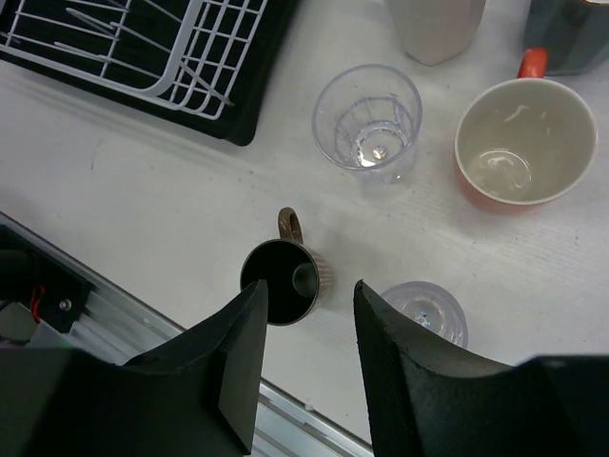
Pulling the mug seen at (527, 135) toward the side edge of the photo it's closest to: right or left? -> Right
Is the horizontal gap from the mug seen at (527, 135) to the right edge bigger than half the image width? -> No
